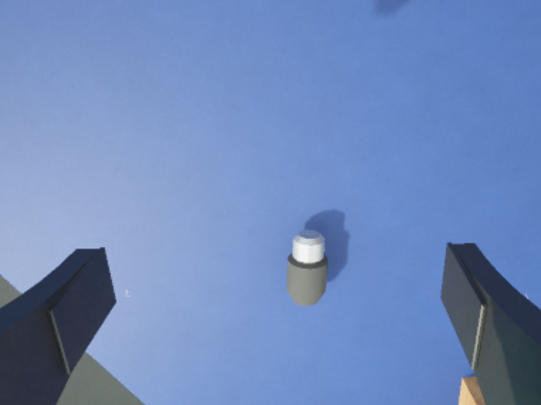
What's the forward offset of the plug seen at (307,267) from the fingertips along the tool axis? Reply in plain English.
The forward offset of the plug seen at (307,267) from the gripper's fingertips along the gripper's axis is 92 mm.

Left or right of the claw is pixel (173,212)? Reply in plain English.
Horizontally, pixel (173,212) is offset from the gripper to the left.

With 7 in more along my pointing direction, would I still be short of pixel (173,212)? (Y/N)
N.

